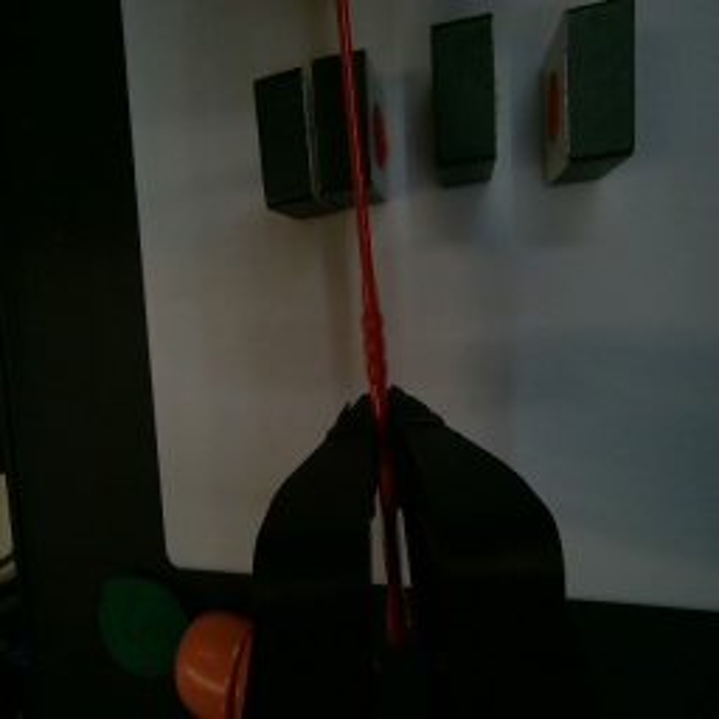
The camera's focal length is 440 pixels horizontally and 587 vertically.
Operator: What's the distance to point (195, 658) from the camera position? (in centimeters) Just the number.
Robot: 22.2
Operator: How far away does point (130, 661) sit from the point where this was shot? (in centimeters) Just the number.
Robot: 24.4
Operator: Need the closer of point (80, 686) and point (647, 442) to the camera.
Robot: point (647, 442)
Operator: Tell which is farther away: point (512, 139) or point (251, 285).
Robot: point (251, 285)
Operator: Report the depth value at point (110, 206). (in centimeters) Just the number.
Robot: 24.0
